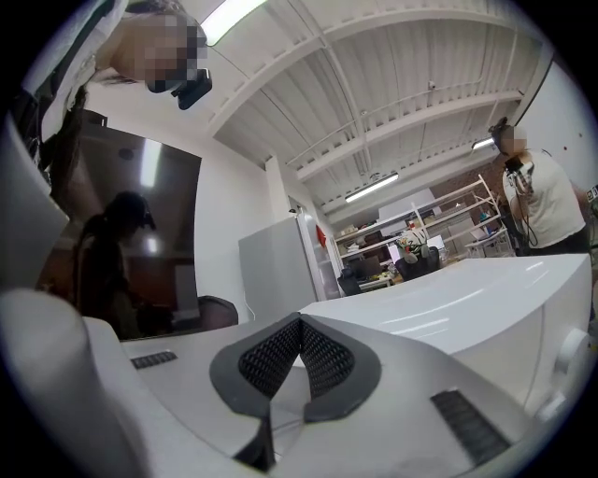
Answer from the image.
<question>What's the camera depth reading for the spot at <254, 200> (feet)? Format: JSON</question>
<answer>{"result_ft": 4.9}</answer>
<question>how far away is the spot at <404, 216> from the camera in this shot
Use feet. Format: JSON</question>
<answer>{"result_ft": 9.1}</answer>
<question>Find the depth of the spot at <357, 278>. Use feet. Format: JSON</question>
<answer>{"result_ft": 9.2}</answer>
